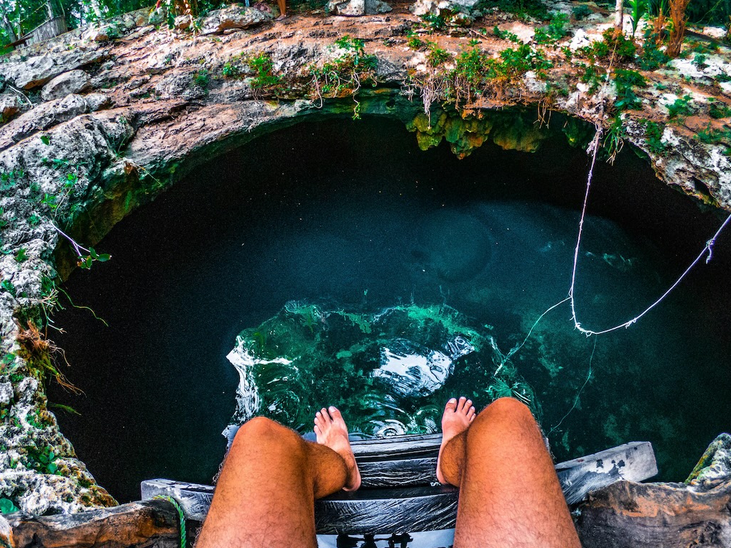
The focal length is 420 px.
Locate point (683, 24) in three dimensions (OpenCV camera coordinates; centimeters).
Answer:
(202, -158, 266)

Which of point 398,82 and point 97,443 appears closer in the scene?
point 97,443

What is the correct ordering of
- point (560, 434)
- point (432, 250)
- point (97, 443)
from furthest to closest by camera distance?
1. point (432, 250)
2. point (560, 434)
3. point (97, 443)

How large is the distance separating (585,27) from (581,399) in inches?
105

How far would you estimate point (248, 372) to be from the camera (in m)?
2.94

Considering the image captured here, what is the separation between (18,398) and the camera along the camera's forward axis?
185 centimetres

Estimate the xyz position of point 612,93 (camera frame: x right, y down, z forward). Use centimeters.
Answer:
(159, -116, 270)

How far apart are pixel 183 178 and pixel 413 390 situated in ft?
7.12

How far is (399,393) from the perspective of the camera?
2.90m

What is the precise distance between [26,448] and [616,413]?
10.8 feet

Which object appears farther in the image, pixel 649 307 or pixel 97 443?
pixel 649 307

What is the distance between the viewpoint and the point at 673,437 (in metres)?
2.78

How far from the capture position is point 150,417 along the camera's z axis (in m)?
2.61

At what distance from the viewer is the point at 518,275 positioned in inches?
127

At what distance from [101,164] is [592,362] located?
3.51 meters

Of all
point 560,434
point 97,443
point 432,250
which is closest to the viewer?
point 97,443

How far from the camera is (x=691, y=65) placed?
272cm

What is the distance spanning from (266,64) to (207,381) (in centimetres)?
228

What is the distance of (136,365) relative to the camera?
8.64ft

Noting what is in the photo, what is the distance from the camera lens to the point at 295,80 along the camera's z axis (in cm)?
302

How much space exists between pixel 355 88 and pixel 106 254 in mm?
1977

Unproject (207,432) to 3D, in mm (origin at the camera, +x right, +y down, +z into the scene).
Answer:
(-1034, 1042, 2747)

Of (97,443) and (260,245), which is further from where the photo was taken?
(260,245)
